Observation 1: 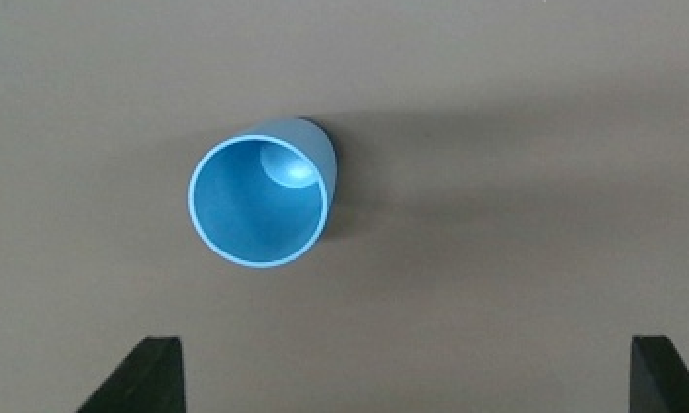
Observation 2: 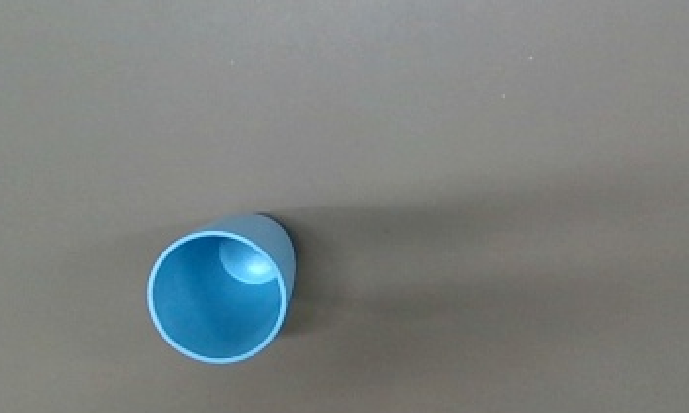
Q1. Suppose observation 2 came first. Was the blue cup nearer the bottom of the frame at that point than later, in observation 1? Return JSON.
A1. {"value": "yes"}

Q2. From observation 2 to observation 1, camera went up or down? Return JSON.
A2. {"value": "down"}

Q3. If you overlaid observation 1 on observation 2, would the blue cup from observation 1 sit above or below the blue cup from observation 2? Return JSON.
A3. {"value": "above"}

